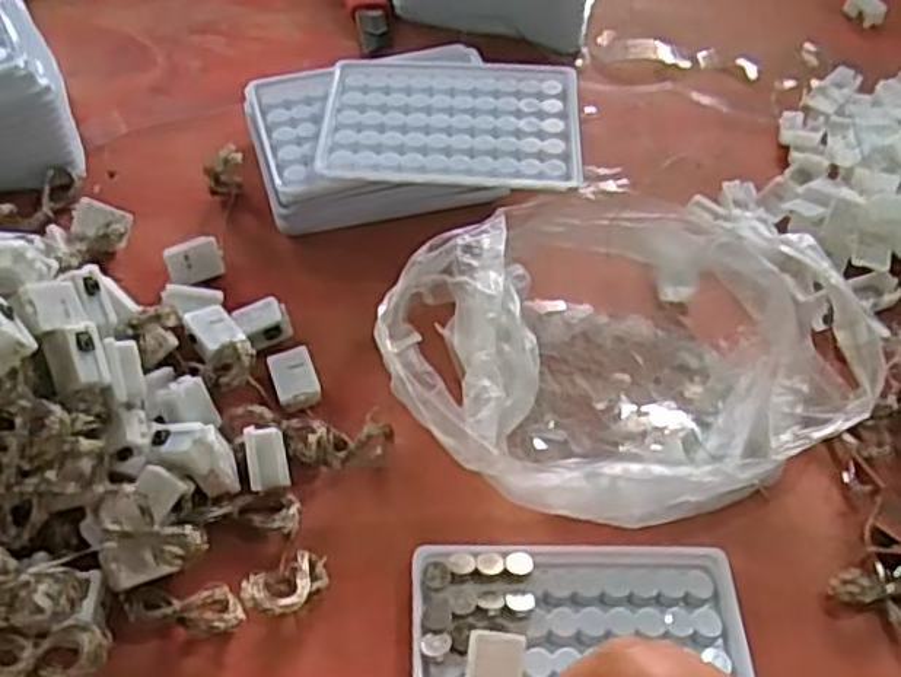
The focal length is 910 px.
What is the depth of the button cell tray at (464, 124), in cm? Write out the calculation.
Opposite edges: (323, 118), (580, 130)
True size ≈ 13.3 cm
Apparent size = √((580 - 323)² + (130 - 118)²) = 257 px
Distance from the camera = focal length · true size / apparent size = 910 · 13.3 / 257 = 47.1 cm
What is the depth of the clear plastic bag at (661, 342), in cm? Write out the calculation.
Opposite edges: (381, 357), (886, 357)
True size ≈ 23.6 cm
Apparent size = 886 - 381 = 505 px
Distance from the camera = focal length · true size / apparent size = 910 · 23.6 / 505 = 42.5 cm
